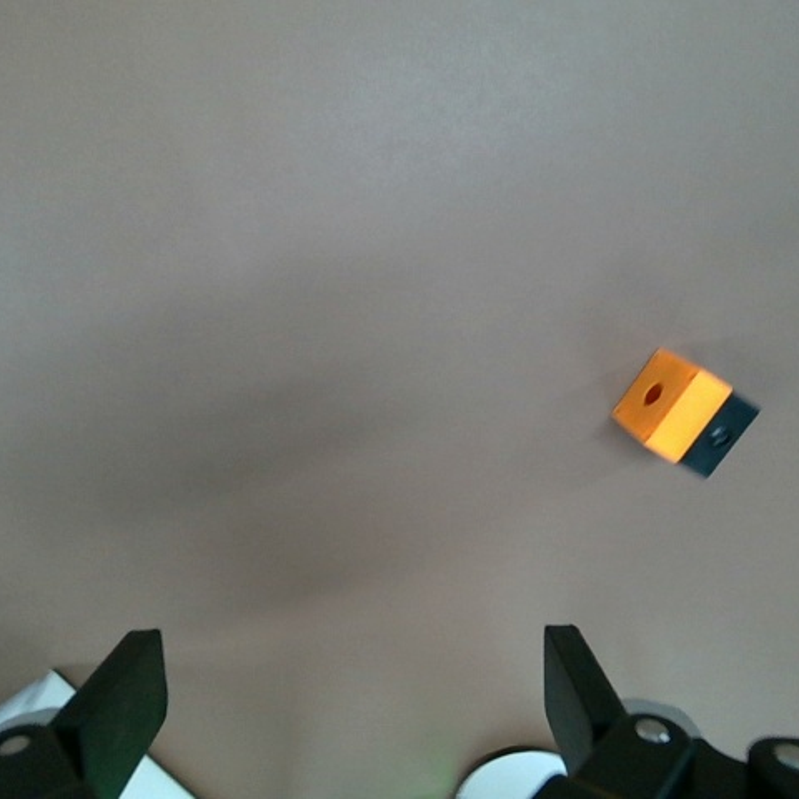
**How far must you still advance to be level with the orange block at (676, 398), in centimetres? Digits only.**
34.3

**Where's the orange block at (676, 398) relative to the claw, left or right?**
right

